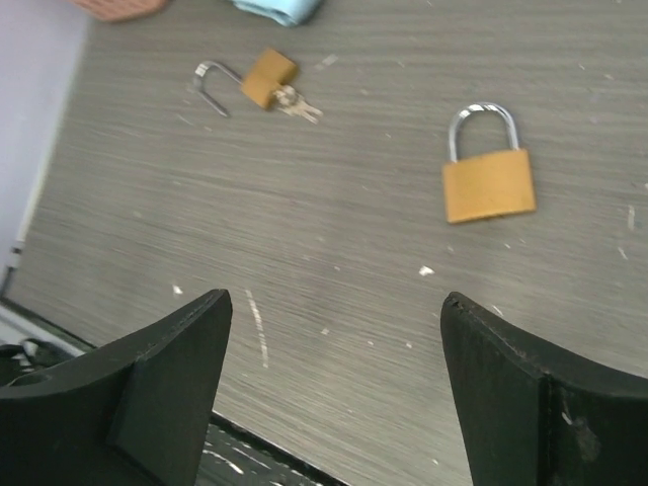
### How far is pixel (30, 101) from me, looking through this camera?
A) 68.9 centimetres
B) 124.0 centimetres
C) 223.3 centimetres
D) 402.0 centimetres
A

### How far is pixel (352, 398) from me, looking through this camera?
A) 37.4 centimetres
B) 97.1 centimetres
C) 156.4 centimetres
D) 60.3 centimetres
A

### How far is pixel (558, 245) from me, looking through this camera?
A) 66.7 centimetres
B) 139.1 centimetres
C) 32.0 centimetres
D) 15.3 centimetres
C

### How far is pixel (614, 454) from me, looking through this camera?
A) 7.9 centimetres
B) 3.8 centimetres
C) 5.5 centimetres
D) 2.7 centimetres
C

### How far is pixel (380, 289) from me, looking through this camera?
A) 27.0 centimetres
B) 38.0 centimetres
B

### How far is pixel (289, 293) from me, looking through this camera?
A) 12.3 centimetres
B) 42.3 centimetres
C) 22.8 centimetres
B

### Give the depth of pixel (539, 273) relative to the camera.
A) 32.3 centimetres
B) 50.3 centimetres
A

### How far off is pixel (352, 398) from pixel (289, 293)?
A) 6.2 centimetres
B) 11.4 centimetres
B

